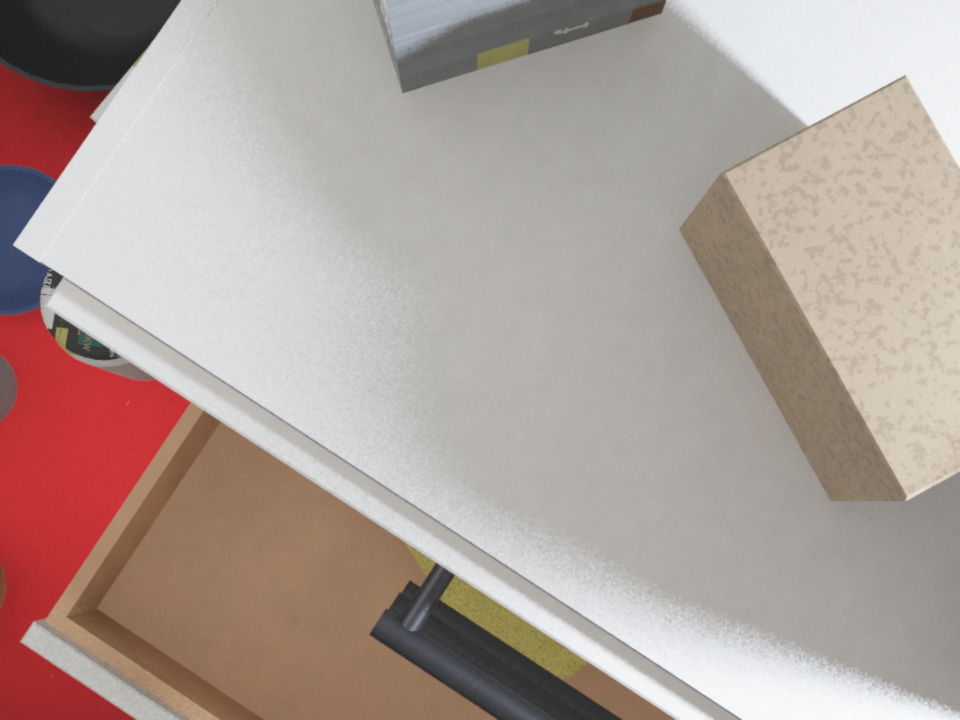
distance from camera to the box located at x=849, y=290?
38.1cm

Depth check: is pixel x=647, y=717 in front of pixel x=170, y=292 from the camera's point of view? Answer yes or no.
no

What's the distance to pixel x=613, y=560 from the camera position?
45.5cm

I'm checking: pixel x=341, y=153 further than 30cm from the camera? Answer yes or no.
yes

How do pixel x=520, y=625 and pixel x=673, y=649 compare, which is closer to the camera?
pixel x=673, y=649

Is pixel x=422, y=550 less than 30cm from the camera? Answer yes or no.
no

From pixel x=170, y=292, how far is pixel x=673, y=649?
19.6cm

